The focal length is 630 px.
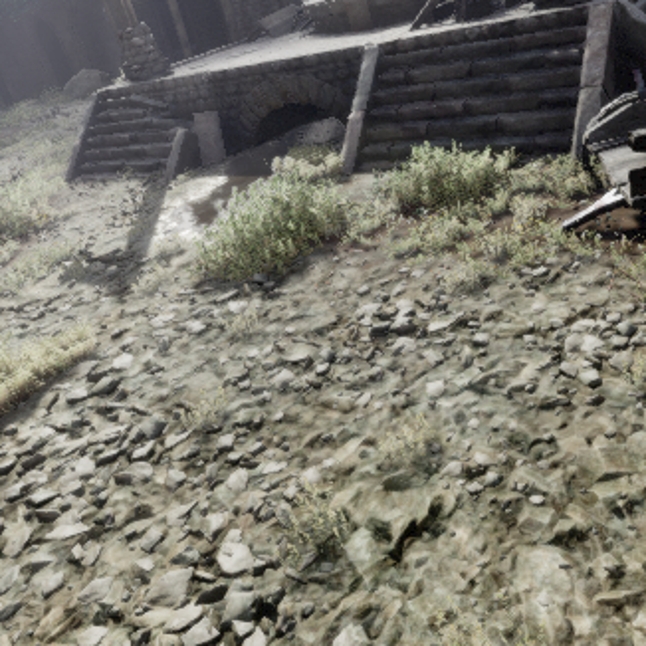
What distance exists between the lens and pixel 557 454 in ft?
12.5

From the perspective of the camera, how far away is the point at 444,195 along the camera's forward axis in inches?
295

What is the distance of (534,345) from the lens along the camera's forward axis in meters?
4.69

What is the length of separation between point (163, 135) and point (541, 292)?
33.1ft

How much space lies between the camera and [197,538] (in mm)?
4186

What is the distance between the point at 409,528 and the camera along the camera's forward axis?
3.72 meters

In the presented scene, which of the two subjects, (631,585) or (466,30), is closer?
(631,585)

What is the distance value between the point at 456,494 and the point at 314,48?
1070 centimetres

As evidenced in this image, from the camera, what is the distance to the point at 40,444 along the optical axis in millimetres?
5572

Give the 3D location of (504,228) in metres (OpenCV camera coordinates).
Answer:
(1.93, -1.02, 6.47)

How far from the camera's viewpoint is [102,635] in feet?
12.5

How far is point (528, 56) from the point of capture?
8062 millimetres

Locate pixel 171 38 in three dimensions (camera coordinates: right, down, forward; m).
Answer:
(-8.43, -16.03, 34.47)

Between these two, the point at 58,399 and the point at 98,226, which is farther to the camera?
the point at 98,226

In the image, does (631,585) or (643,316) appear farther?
(643,316)

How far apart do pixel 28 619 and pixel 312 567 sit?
1.68 metres

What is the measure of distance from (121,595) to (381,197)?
5602mm

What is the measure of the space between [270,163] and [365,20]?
13.9 ft

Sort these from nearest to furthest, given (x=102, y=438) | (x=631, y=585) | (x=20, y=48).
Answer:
(x=631, y=585) → (x=102, y=438) → (x=20, y=48)

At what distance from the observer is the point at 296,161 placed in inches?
419

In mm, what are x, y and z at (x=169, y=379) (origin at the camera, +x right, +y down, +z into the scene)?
(-1329, 447, 5892)

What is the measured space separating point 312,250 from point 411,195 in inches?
55.3

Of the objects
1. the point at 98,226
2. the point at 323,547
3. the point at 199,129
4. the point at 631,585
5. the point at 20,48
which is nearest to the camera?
the point at 631,585
